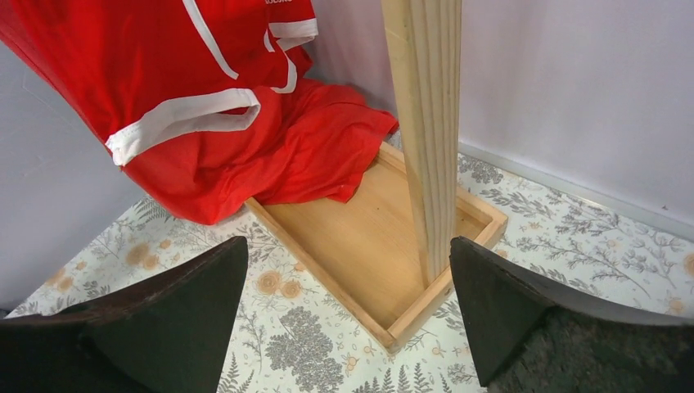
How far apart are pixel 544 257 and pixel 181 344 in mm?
505

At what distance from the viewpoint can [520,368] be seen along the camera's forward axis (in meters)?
0.088

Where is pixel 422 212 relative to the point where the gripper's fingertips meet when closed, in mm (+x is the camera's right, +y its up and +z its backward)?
(66, 7, -168)

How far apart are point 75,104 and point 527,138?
0.636 m

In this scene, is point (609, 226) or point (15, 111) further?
point (15, 111)

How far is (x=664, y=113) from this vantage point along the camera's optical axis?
40.0 cm

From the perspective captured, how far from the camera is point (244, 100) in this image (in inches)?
22.20

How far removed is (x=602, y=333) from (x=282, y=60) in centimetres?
61.6

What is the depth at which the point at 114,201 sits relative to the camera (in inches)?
28.68

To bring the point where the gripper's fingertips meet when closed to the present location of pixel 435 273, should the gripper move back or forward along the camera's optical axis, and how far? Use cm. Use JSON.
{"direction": "forward", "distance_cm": 28.6}

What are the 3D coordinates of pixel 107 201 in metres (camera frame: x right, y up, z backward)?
(-0.495, 0.000, -0.718)

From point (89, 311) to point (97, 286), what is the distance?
2.272 ft

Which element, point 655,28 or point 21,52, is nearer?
point 655,28

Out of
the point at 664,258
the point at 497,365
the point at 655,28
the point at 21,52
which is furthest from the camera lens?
the point at 664,258

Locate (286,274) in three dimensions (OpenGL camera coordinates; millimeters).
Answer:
(-99, -116, -557)

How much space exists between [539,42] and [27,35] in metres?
0.600

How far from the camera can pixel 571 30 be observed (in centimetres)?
39.8

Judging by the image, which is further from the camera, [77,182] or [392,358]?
[77,182]

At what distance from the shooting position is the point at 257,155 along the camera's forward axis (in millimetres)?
636

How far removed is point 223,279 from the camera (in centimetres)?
12.0

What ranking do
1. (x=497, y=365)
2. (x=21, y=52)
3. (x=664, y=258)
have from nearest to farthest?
1. (x=497, y=365)
2. (x=21, y=52)
3. (x=664, y=258)

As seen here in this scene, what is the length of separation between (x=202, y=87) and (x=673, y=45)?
57.8 centimetres

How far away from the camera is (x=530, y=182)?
1.827 ft

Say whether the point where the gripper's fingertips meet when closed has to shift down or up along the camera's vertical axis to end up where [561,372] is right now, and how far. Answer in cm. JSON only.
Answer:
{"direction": "down", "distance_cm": 1.7}

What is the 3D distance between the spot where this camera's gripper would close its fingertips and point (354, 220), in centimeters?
43.2

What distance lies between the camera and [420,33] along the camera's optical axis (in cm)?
18.7

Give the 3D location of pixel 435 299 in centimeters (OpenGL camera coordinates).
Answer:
(10.7, -12.3, -44.2)
